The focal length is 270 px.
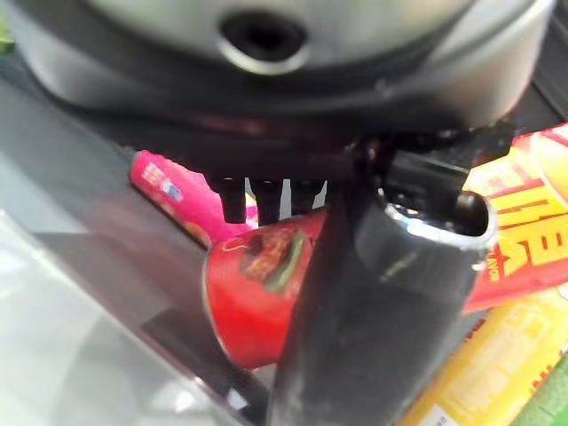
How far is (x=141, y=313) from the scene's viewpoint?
134 mm

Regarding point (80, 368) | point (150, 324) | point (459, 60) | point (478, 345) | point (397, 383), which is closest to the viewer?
point (459, 60)

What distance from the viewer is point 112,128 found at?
0.173 feet

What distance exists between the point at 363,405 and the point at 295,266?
0.156 ft

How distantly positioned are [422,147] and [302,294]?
47 mm

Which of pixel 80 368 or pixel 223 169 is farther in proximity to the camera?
pixel 80 368

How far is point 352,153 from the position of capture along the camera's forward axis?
0.197ft

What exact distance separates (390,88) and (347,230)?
0.092 feet

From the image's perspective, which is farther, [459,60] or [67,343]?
[67,343]

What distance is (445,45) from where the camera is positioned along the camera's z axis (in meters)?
0.04

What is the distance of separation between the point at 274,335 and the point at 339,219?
0.07 meters

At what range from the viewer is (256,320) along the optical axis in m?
0.11

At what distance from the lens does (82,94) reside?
1.82 inches

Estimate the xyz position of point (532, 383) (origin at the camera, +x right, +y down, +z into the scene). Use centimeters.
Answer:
(18.1, 12.3, 20.5)

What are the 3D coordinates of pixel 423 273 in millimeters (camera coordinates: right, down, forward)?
(25, 10, 53)

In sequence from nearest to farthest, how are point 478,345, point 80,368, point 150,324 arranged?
1. point 80,368
2. point 150,324
3. point 478,345

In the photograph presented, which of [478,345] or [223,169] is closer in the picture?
[223,169]

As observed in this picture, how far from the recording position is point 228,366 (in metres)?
0.15

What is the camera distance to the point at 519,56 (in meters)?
0.04

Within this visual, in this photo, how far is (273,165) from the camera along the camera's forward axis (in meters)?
0.06

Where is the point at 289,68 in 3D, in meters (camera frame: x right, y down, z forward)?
(-0.001, -0.025, 0.043)

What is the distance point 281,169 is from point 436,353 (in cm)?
5.6

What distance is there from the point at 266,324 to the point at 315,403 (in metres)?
0.04
